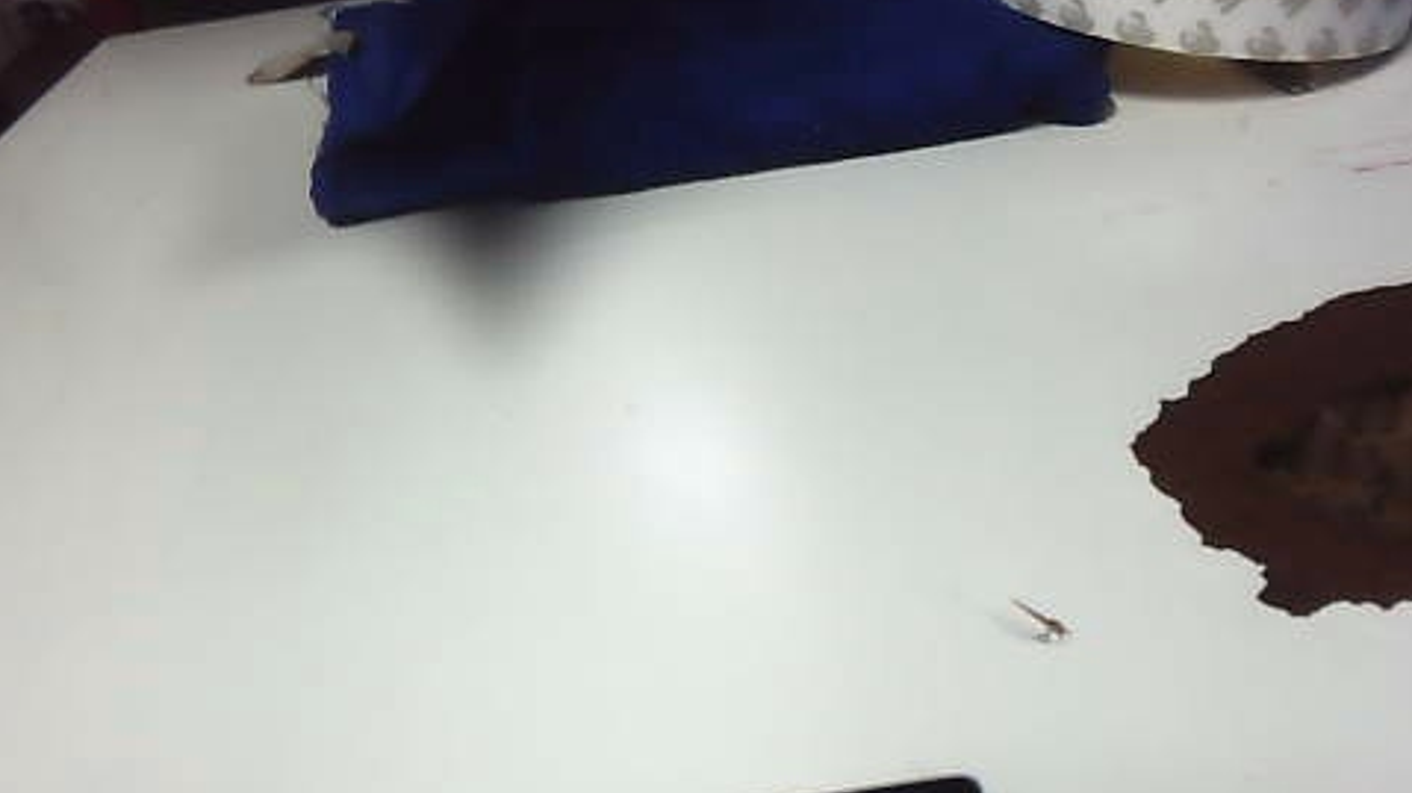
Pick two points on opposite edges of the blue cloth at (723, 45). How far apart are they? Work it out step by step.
True span ~ 19.3 cm
Edge pixels: (331, 92), (1016, 11)
Apparent span = sqrt((1016 - 331)**2 + (92 - 11)**2) = 690 px
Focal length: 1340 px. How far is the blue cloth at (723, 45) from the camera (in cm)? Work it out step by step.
Depth = focal length * true span / apparent span = 1340 * 19.3 / 690 = 37.5 cm
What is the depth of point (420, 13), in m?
0.41
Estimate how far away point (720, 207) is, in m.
0.31
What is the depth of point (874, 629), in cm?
19.8
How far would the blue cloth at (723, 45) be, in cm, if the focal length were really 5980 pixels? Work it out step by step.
Depth = focal length * true span / apparent span = 5980 * 19.3 / 690 = 167.3 cm
